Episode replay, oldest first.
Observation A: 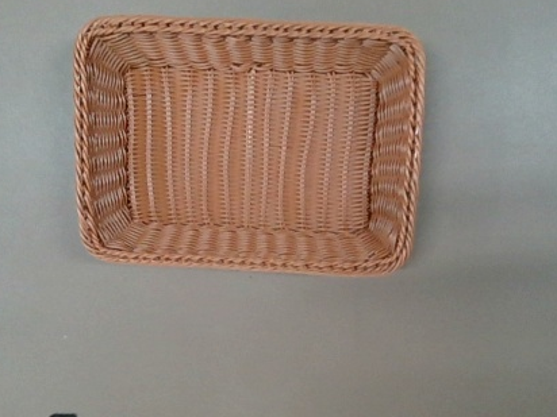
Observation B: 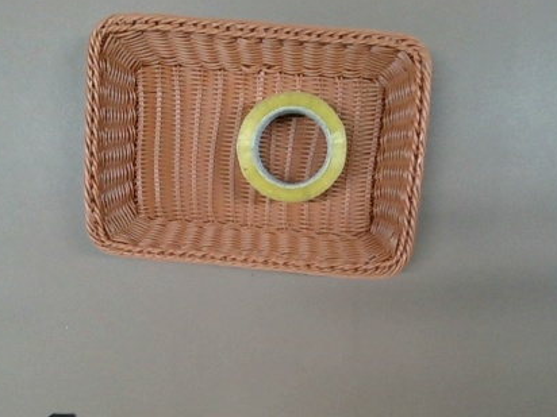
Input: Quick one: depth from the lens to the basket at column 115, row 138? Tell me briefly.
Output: Close to 0.570 meters.
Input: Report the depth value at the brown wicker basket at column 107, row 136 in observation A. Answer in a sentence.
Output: The depth is 0.561 meters.
